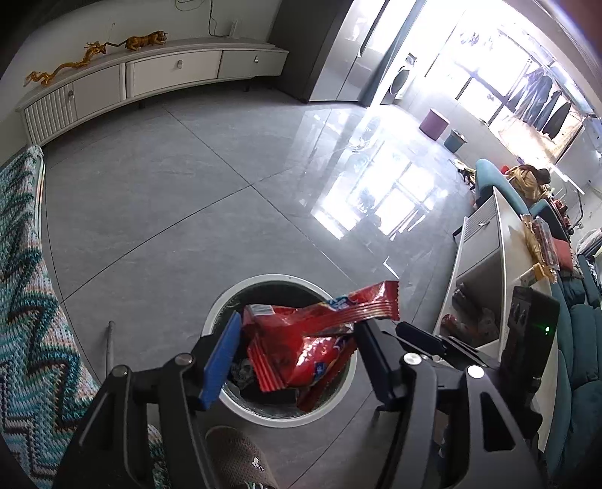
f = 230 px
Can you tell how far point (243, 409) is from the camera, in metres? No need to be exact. 0.26 m
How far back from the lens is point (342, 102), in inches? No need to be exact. 72 in
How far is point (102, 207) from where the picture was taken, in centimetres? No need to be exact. 60 cm
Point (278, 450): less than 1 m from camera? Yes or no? yes
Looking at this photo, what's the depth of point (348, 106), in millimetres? 1839 mm
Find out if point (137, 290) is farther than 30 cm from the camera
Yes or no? yes
